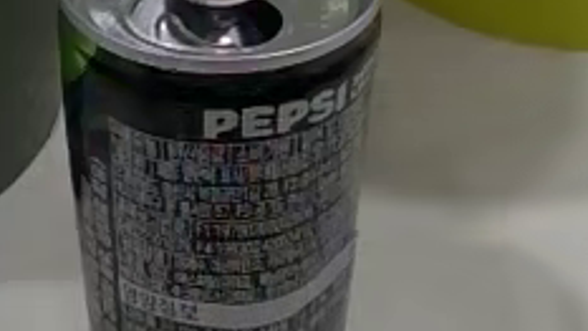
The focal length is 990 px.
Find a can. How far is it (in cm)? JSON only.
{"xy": [215, 99], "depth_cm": 14.3}
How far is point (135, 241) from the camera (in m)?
0.164
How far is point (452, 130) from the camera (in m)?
0.290
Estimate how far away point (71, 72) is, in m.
0.154
